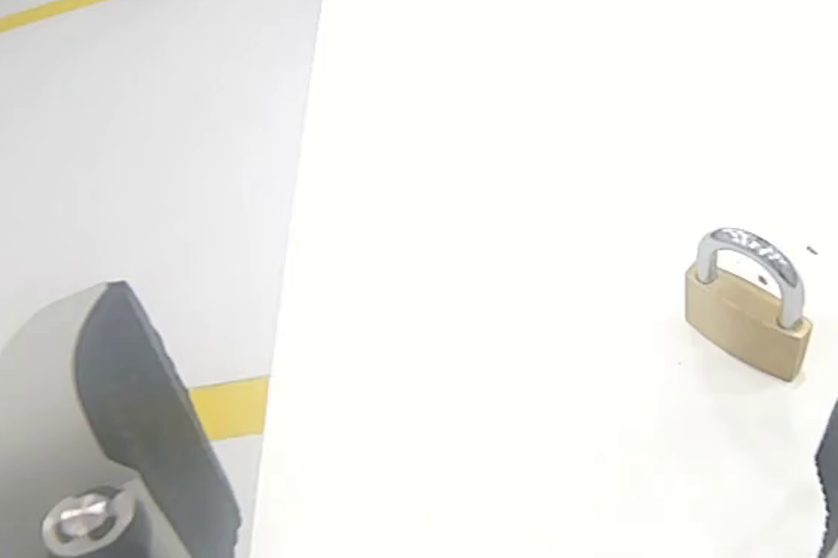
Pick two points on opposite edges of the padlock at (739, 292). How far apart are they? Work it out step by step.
Real span: about 4.2 cm
Edge pixels: (690, 268), (810, 328)
Span in the image = sqrt((810 - 690)^2 + (328 - 268)^2) = 134 px
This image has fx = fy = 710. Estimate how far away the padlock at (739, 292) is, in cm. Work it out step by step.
Distance = focal length * real span / span in the image = 710 * 4.2 / 134 = 22.3 cm
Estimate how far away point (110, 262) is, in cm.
133.9
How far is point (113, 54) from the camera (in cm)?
177.0
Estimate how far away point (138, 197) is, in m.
1.43
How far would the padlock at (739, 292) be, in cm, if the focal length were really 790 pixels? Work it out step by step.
Distance = focal length * real span / span in the image = 790 * 4.2 / 134 = 24.8 cm
